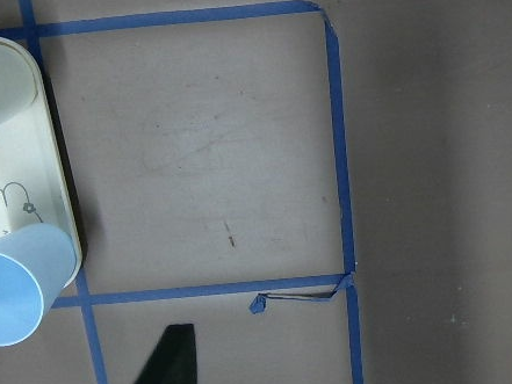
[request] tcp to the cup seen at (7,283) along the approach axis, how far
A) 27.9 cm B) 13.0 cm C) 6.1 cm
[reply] A) 27.9 cm
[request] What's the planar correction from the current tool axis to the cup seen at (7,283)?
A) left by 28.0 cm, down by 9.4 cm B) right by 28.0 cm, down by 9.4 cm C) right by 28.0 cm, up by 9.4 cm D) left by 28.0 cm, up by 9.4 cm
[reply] A) left by 28.0 cm, down by 9.4 cm
